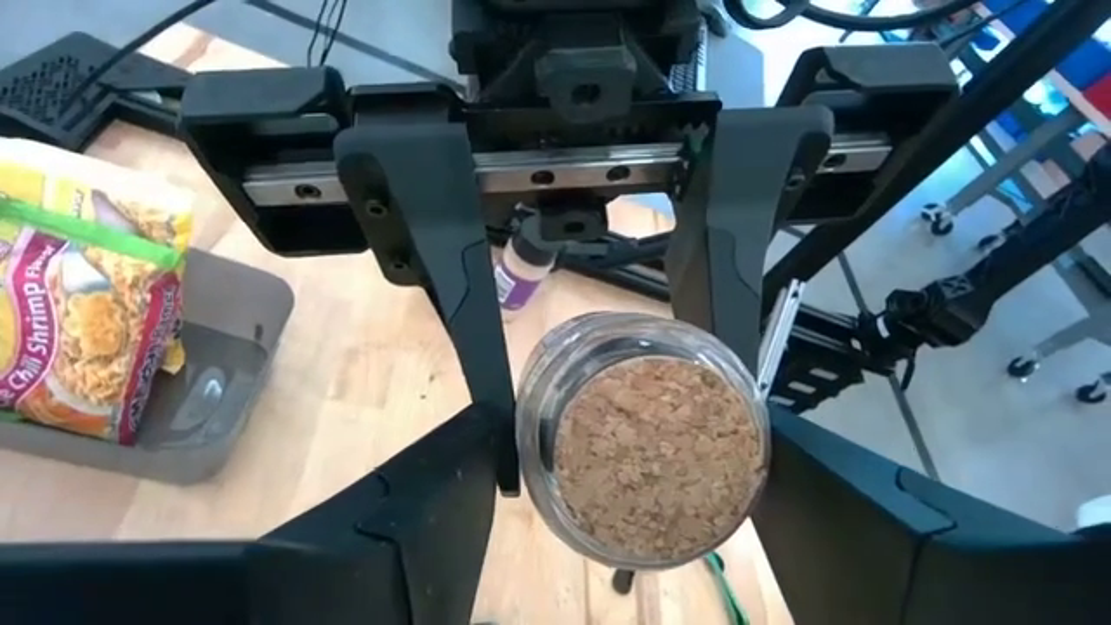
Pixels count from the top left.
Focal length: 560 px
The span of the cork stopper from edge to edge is 1.2 inches.
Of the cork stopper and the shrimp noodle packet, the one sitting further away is the shrimp noodle packet.
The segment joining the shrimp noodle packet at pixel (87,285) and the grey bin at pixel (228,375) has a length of 4.9 inches.
